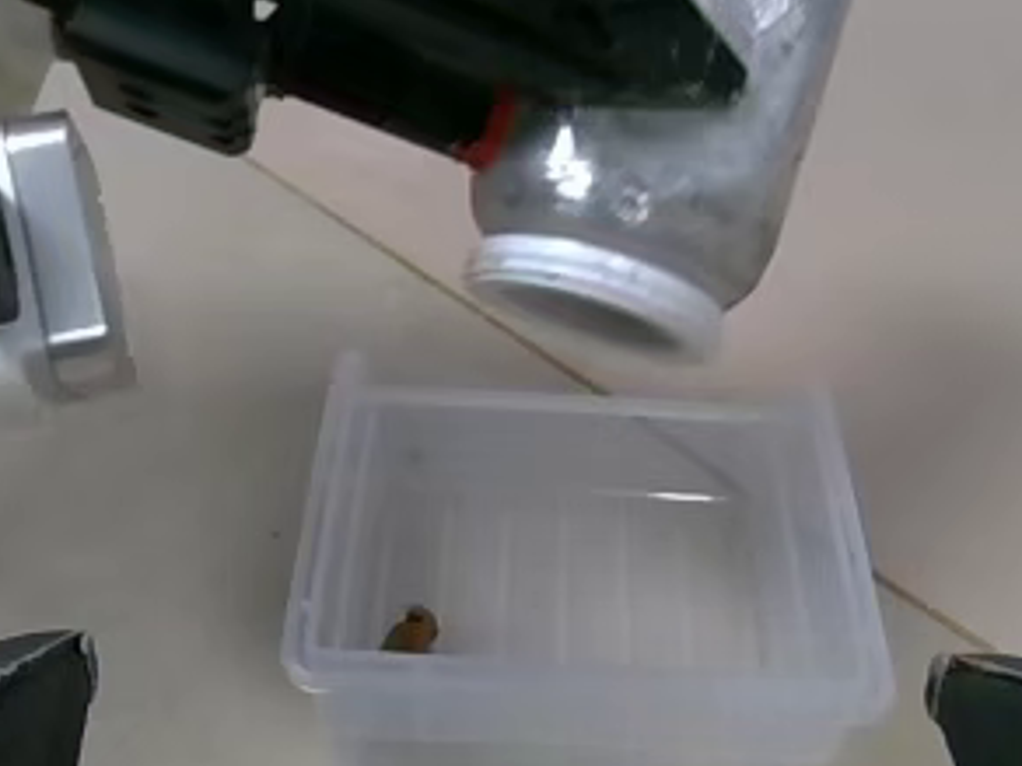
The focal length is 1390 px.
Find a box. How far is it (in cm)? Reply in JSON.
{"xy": [628, 501], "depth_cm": 32.3}
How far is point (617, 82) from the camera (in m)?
0.216
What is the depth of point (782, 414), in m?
0.327
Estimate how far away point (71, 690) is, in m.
0.100
